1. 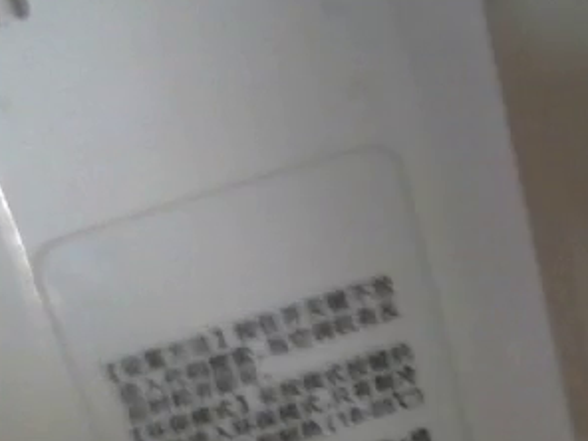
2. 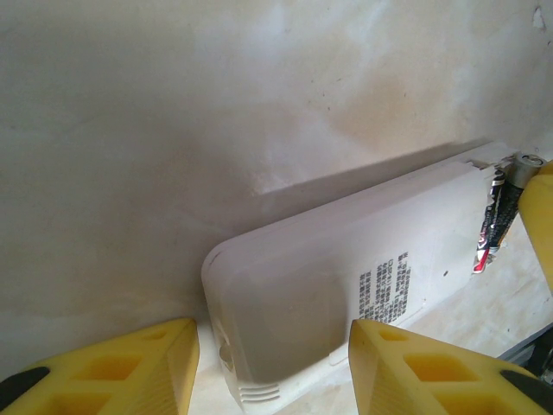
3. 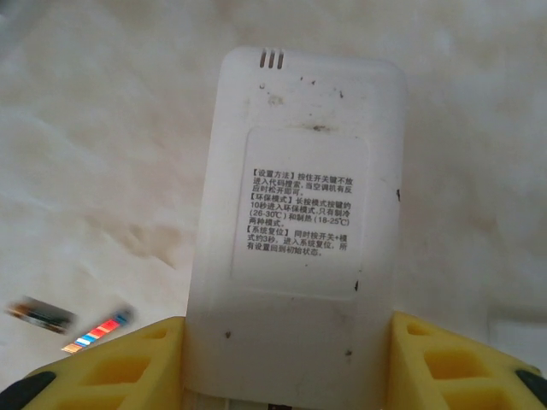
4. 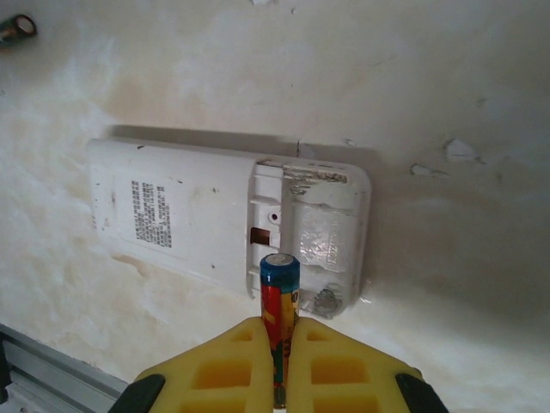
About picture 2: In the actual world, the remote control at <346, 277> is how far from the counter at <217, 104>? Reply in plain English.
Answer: roughly 5.3 cm
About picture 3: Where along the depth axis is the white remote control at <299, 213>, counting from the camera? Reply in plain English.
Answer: The white remote control at <299, 213> sits about 8.5 cm away.
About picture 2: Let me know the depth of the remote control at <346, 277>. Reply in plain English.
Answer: Around 8.8 cm.
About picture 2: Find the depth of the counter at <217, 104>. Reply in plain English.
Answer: It's about 7.4 cm away.
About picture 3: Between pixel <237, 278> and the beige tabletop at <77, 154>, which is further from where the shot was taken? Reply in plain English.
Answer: That would be the beige tabletop at <77, 154>.
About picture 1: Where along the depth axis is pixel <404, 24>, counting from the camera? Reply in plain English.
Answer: It's roughly 6.7 cm from the lens.
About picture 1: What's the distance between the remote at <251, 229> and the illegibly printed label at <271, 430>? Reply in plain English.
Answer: Roughly 1.8 cm in a straight line.
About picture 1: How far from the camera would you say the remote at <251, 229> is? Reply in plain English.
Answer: The camera is 6.6 cm from the remote at <251, 229>.
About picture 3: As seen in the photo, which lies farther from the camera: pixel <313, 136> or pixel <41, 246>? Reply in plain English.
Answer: Pixel <41, 246>, it's more distant.
